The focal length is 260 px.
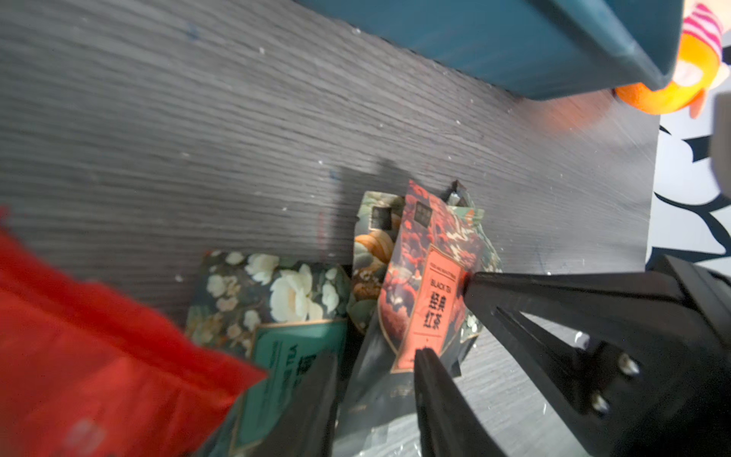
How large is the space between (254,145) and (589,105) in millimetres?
306

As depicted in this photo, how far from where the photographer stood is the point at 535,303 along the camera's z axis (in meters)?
0.107

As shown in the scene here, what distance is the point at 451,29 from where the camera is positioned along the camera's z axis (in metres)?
0.091

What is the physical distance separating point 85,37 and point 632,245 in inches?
21.86

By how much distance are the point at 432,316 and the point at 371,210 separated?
0.049m

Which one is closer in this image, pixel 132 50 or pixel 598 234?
pixel 132 50

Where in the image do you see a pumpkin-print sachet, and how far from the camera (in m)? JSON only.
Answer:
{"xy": [371, 245], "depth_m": 0.101}

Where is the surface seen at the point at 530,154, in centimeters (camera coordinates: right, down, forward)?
(11.6, -4.5, 18.4)

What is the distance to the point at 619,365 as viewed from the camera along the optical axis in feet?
0.311

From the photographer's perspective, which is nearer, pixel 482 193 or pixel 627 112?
pixel 482 193

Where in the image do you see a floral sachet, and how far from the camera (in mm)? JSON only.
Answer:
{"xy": [276, 293], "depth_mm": 83}

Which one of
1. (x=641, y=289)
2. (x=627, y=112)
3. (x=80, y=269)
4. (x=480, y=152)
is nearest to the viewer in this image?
(x=80, y=269)

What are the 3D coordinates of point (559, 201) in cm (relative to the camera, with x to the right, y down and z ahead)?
(16.1, -1.6, 21.7)

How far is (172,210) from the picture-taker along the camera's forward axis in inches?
2.82

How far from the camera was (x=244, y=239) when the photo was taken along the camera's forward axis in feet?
0.270

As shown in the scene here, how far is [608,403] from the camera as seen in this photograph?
0.097 meters

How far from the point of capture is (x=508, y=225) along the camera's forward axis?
173 millimetres

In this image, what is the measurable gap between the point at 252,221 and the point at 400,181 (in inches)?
2.56

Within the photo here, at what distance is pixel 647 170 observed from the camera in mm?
409
